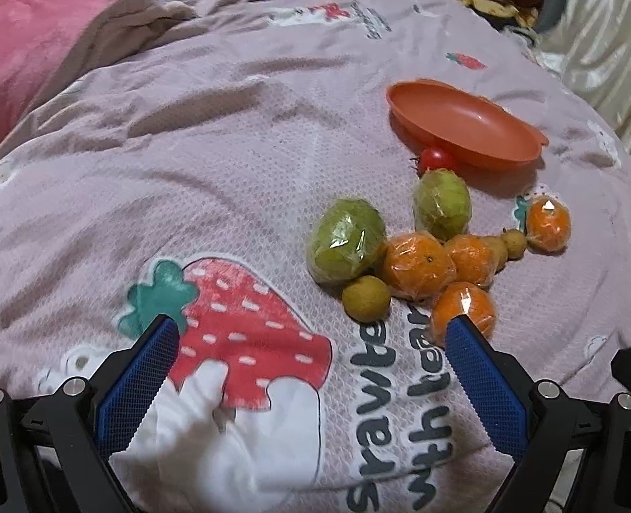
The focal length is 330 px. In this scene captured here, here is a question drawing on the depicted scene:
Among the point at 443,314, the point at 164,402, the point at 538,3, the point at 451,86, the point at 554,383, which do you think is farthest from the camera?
the point at 538,3

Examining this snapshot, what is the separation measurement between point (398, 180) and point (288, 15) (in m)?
0.384

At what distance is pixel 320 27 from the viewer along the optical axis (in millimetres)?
391

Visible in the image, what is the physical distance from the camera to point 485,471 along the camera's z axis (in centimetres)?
13.1

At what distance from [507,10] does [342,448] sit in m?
1.961

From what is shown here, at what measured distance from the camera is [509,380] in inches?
2.84

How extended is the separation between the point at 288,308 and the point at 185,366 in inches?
2.52

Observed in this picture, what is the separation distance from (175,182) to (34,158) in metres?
0.172

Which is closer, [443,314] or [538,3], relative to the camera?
[443,314]

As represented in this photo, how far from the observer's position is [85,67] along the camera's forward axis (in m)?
0.251

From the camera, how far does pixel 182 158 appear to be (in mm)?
219

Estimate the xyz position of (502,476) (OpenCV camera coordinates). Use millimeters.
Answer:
(103, 125, 129)

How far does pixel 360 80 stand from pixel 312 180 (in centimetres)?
17.1

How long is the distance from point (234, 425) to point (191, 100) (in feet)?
0.822

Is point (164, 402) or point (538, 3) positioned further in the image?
point (538, 3)

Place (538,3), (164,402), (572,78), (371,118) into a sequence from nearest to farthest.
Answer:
(164,402) < (371,118) < (572,78) < (538,3)

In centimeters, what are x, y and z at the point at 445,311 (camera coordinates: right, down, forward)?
(7.1, 3.1, 16.8)

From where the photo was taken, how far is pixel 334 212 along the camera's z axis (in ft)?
0.587

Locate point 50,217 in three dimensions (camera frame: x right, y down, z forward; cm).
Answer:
(-17.9, -2.2, 16.7)

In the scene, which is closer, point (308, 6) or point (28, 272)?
point (28, 272)

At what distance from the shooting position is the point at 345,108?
284 mm

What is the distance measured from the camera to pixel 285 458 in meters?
0.120

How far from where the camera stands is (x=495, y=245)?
0.203 m
